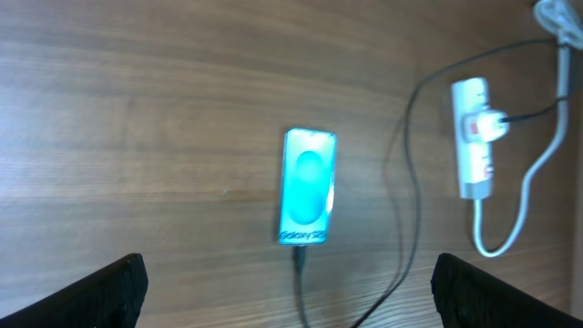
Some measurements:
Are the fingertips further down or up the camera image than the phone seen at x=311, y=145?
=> In the camera image, the fingertips appear further down.
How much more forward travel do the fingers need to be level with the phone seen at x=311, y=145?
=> Roughly 27.9 centimetres.
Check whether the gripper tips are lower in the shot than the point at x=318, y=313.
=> No.
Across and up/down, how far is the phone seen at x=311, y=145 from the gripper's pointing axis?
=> It's 2.4 centimetres to the right and 7.2 centimetres down in the gripper's frame.
